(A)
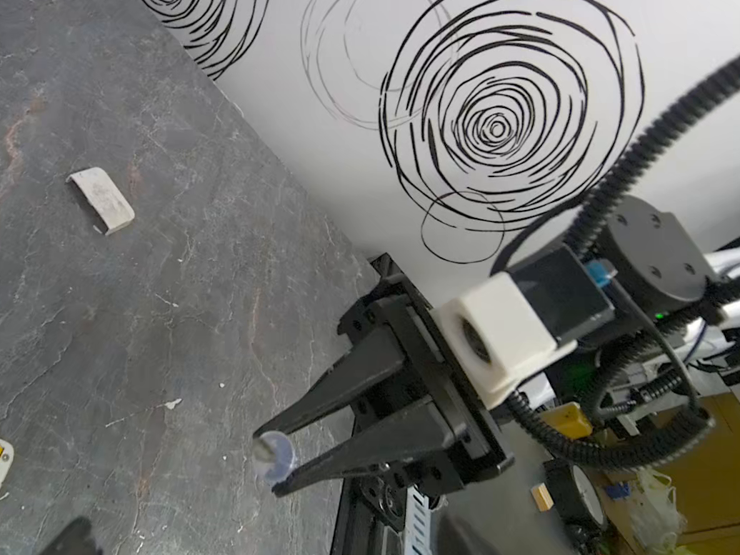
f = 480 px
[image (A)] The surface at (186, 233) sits eighteen inches from the camera.
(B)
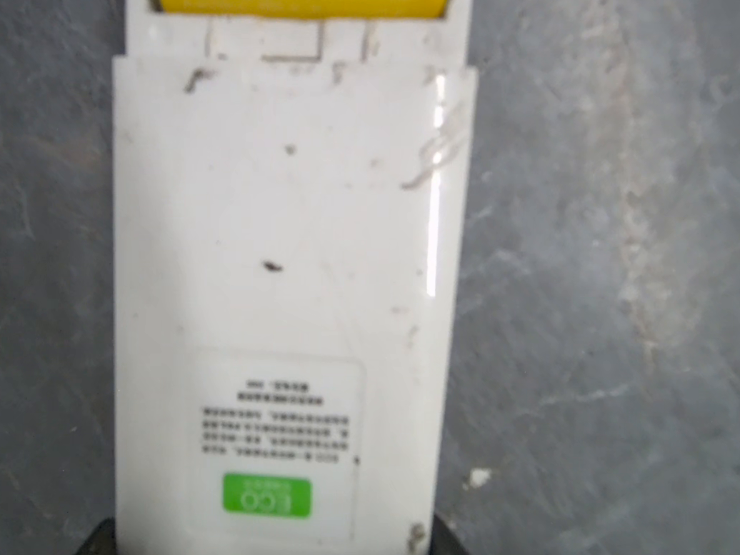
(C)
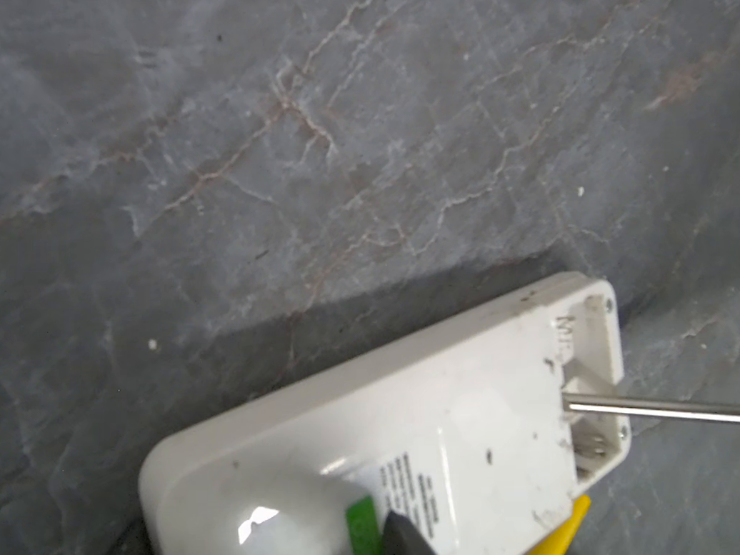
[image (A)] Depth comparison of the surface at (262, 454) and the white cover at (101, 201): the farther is the white cover at (101, 201).
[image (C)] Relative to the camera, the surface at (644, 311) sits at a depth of seven inches.
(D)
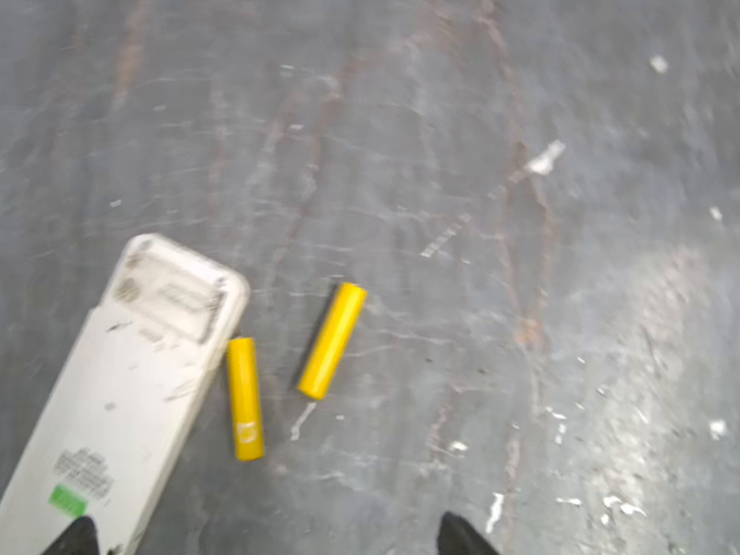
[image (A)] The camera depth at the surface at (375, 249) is thirty-two inches.
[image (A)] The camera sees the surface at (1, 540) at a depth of nine inches.
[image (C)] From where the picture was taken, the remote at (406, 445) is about four inches away.
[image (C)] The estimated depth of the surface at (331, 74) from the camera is four inches.
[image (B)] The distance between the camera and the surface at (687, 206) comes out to four inches.
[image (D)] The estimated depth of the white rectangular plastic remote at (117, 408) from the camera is seven inches.
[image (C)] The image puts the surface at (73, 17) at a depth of three inches.
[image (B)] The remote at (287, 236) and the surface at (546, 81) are two inches apart.
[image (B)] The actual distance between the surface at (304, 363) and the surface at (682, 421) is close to three inches.
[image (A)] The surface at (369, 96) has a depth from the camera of twenty-seven inches.
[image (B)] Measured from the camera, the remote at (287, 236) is three inches away.
